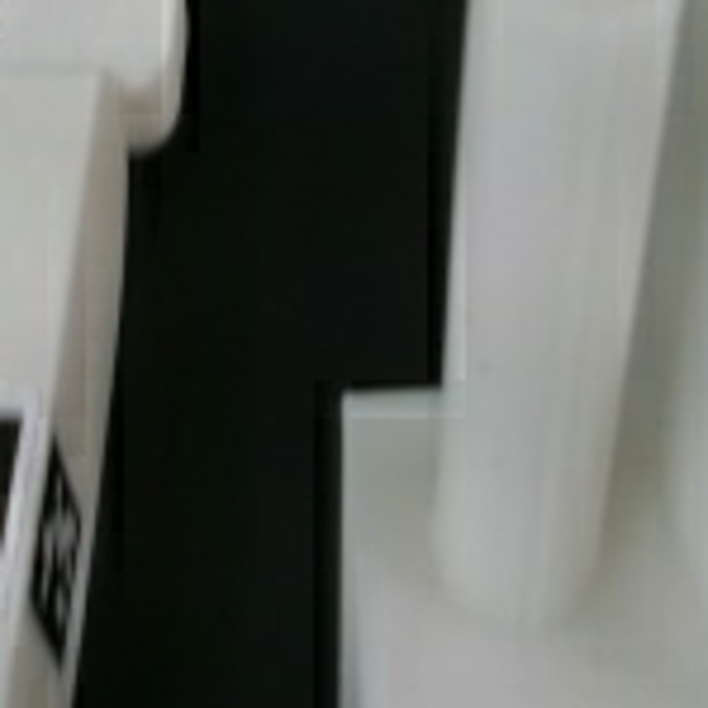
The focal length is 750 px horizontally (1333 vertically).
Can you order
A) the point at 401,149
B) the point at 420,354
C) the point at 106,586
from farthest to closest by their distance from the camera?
the point at 401,149 > the point at 420,354 > the point at 106,586

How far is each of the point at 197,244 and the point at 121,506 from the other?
46mm

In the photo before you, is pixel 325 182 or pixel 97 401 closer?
pixel 97 401

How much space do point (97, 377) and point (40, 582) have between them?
0.039 metres

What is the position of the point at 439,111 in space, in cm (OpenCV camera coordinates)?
(2.4, -3.8, 21.3)

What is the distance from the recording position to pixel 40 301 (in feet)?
0.507

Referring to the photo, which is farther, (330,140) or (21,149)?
(330,140)

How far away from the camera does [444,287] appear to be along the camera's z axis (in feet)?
0.634

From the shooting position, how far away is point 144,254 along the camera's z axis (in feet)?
0.639

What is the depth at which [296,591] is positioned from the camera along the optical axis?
164 mm

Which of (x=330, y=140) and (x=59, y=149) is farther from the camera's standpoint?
(x=330, y=140)

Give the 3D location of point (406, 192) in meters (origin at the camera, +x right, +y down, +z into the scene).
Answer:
(0.014, -0.024, 0.202)

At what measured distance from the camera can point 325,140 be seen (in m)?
0.209

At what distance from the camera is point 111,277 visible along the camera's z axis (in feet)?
0.596

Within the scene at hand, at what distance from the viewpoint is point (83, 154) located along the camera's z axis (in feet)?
0.557

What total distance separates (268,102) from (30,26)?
0.063 m

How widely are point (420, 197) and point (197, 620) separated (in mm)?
87

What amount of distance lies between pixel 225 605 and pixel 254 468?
0.067 feet

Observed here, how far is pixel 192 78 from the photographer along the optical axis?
21.7cm

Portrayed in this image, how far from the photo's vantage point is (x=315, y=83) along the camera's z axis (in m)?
0.216

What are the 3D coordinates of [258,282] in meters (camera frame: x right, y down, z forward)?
(-0.024, -0.010, 0.192)

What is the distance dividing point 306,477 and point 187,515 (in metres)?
0.028

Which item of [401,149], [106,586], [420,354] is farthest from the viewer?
[401,149]
